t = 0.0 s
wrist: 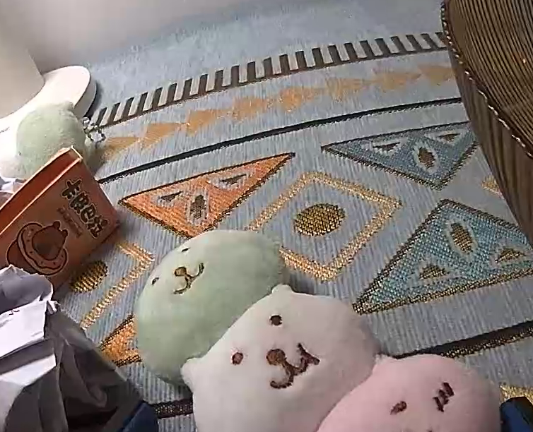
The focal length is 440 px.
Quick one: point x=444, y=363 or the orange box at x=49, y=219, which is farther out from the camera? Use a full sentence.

Between the orange box at x=49, y=219 and point x=444, y=363, the one lying at greater depth is the orange box at x=49, y=219.

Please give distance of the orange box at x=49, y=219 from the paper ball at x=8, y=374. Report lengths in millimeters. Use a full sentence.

distance from the orange box at x=49, y=219 to the paper ball at x=8, y=374 is roughly 82 mm

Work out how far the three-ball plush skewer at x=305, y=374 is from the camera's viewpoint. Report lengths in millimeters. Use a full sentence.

The depth of the three-ball plush skewer at x=305, y=374 is 94 mm.

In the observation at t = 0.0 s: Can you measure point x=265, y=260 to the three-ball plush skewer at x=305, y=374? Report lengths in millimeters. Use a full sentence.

The three-ball plush skewer at x=305, y=374 lies at a distance from point x=265, y=260 of about 41 mm.

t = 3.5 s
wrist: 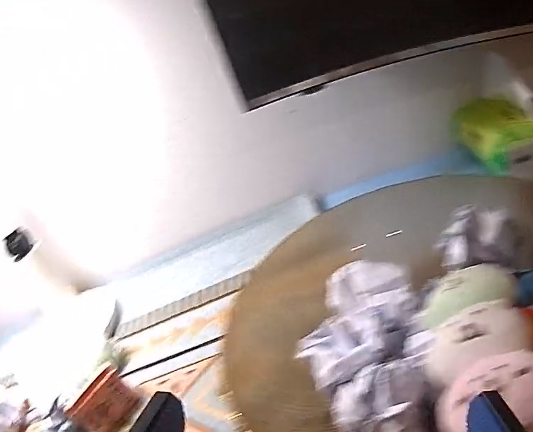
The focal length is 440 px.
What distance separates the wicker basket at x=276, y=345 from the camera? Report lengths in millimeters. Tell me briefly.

The wicker basket at x=276, y=345 sits 278 mm from the camera.

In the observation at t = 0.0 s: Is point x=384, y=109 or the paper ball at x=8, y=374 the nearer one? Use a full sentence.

Of the paper ball at x=8, y=374 and point x=384, y=109, the one nearer the lens is the paper ball at x=8, y=374.

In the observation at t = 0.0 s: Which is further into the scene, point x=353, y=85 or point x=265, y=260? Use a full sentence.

Comparing point x=265, y=260 and point x=353, y=85, the more distant object is point x=353, y=85.

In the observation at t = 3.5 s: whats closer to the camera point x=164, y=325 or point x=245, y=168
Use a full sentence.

From the camera's viewpoint, the closer of point x=164, y=325 and point x=245, y=168 is point x=164, y=325.

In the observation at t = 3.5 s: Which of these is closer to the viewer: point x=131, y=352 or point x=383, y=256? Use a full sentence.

Comparing point x=131, y=352 and point x=383, y=256, the smaller distance from the camera belongs to point x=383, y=256.

